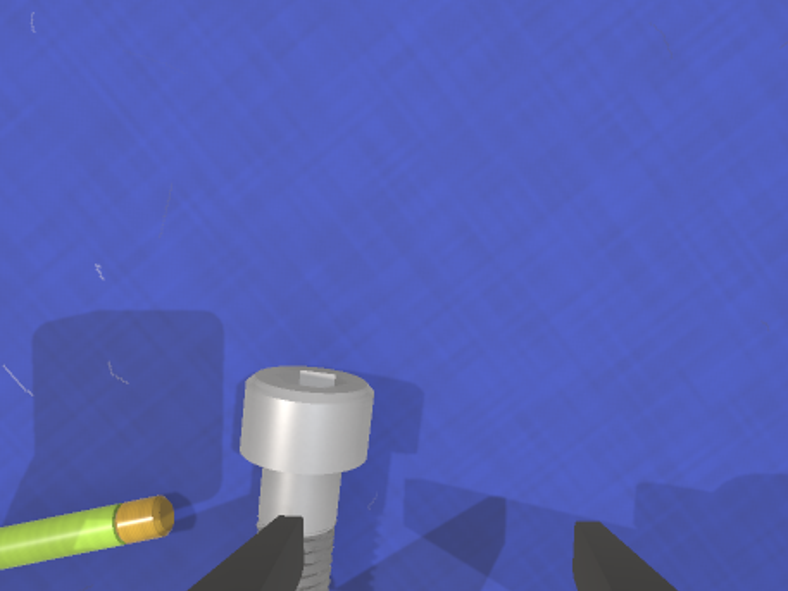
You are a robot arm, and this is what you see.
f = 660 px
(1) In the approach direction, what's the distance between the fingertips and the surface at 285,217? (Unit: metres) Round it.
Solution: 0.03
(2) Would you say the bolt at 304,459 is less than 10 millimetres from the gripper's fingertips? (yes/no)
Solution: no
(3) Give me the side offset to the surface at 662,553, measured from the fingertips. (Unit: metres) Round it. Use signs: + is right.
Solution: +0.05
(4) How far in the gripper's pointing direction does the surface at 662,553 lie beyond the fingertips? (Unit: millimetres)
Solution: 31
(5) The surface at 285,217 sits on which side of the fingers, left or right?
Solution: left
